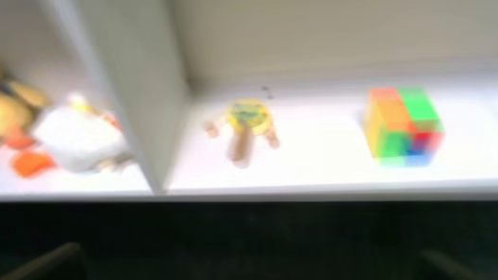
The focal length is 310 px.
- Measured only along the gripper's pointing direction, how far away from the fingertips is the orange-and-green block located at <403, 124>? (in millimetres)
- Roughly 198 millimetres ahead of the tips.
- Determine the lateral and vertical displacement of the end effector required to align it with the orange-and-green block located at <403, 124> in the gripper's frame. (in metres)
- It's 0.155 metres right and 0.036 metres down.
